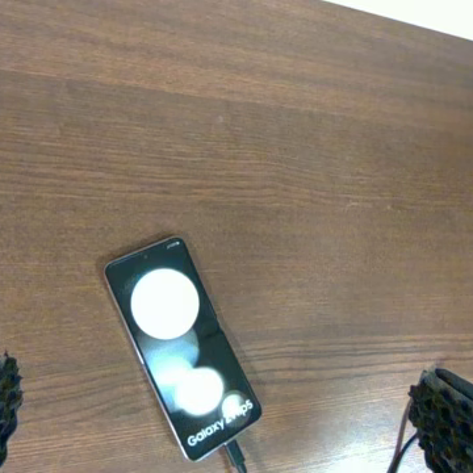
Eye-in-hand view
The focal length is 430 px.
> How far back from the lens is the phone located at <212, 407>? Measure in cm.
Looks like 33.4 centimetres.
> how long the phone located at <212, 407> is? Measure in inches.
Roughly 6.5 inches at its longest.
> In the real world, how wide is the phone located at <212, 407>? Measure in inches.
Just about 2.7 inches.
